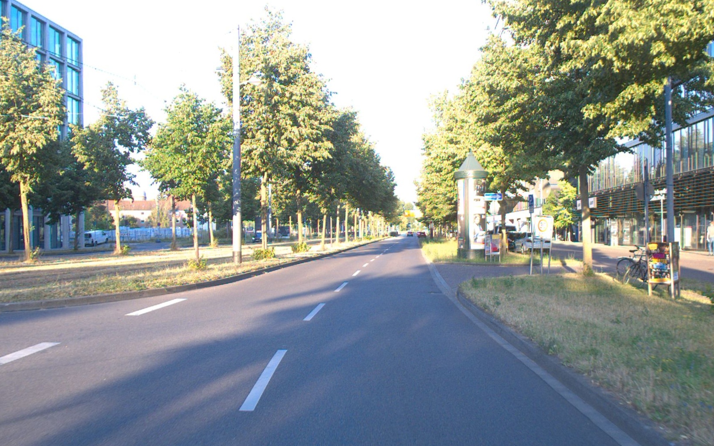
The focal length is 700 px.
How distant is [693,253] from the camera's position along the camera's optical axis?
4101cm

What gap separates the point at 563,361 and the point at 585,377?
2.44 feet

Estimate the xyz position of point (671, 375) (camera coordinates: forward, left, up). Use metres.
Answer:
(6.20, -2.81, -1.30)

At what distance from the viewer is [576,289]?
16422 mm

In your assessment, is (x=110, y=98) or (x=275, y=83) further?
(x=110, y=98)

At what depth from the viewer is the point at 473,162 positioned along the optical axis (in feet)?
118

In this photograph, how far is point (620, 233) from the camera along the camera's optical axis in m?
61.9

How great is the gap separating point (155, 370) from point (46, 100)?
2754 cm

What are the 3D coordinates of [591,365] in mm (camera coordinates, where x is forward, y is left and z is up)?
(6935, -2338, -1356)

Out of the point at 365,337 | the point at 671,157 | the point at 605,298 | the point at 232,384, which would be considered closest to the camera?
the point at 232,384

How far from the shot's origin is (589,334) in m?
8.83

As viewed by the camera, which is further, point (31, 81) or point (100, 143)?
point (100, 143)

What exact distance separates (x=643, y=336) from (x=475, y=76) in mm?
14382

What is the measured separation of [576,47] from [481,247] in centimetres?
2661

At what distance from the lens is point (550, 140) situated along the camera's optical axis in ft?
63.9

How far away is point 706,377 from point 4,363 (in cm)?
732

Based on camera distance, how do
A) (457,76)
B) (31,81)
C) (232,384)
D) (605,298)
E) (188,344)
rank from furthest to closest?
(31,81) → (457,76) → (605,298) → (188,344) → (232,384)

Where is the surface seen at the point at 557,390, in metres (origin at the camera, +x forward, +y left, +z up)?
(6.71, -1.94, -1.54)

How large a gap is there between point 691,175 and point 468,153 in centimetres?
1748

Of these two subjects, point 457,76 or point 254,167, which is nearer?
point 457,76

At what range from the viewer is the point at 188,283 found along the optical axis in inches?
685

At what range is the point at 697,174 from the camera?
45083 millimetres

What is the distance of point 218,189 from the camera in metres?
63.2
